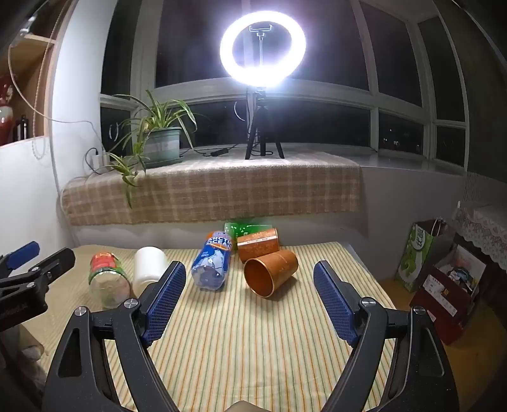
Longest side of the orange metal cup at <282, 265> — how long? Use centimeters. Reply in plain English. It's 9.9 cm long.
I want to know how far the orange metal cup at <282, 265> is from the camera. Use centimeters. Reply in plain English. The orange metal cup at <282, 265> sits about 32.0 cm away.
